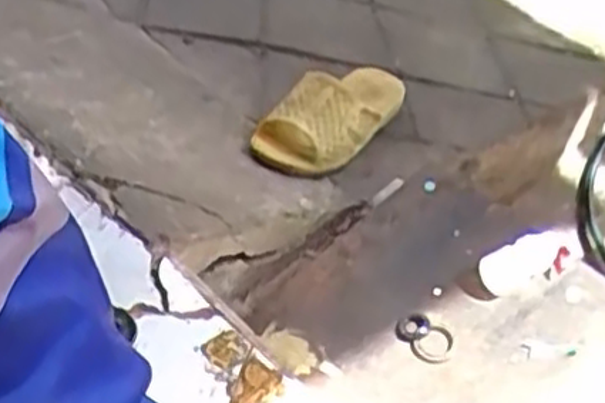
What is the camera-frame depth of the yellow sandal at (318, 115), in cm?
109.9
